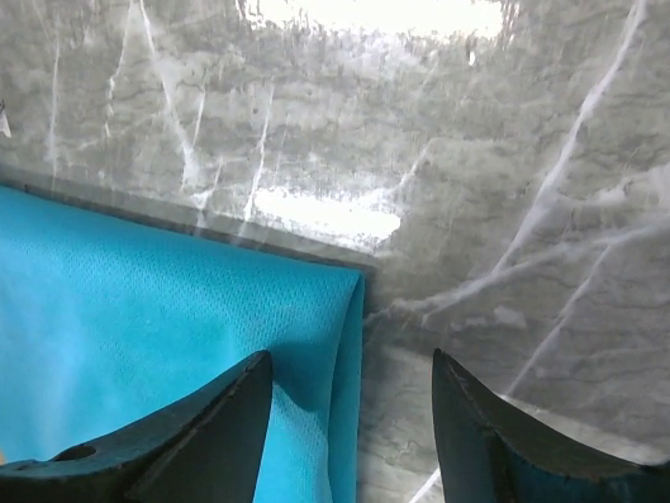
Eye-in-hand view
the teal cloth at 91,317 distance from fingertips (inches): 4
